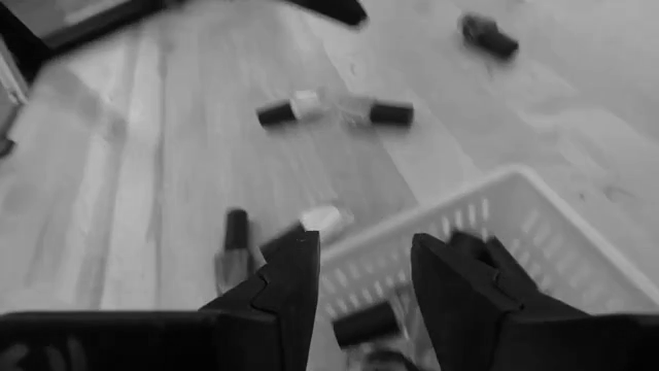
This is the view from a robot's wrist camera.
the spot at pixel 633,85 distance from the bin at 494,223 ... 16.5 cm
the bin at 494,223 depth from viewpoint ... 16.1 cm
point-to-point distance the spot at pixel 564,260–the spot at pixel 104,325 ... 16.0 cm
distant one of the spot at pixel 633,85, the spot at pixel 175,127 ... the spot at pixel 175,127
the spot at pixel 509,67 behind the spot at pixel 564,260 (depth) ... 12.7 cm
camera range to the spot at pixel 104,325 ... 3.4 cm
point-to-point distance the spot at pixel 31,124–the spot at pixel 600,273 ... 59.9 cm
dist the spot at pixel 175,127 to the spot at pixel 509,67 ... 31.4 cm
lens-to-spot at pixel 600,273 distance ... 12.4 cm
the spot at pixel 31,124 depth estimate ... 43.5 cm
